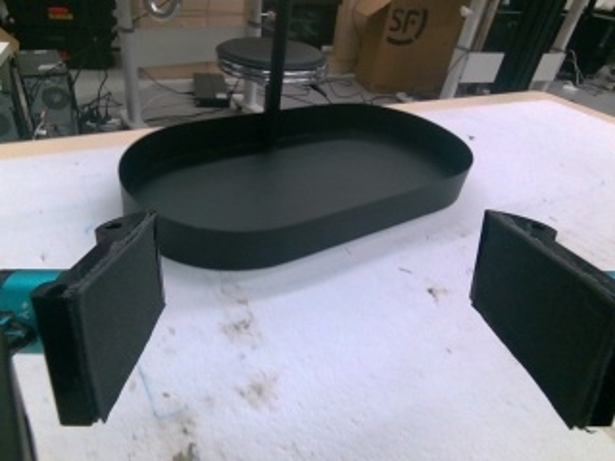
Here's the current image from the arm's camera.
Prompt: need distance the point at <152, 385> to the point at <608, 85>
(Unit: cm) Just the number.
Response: 447.5

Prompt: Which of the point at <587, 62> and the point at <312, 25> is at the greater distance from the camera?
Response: point at <587, 62>

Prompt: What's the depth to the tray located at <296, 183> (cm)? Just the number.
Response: 34.2

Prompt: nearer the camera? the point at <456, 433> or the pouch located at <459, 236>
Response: No pouch visible.

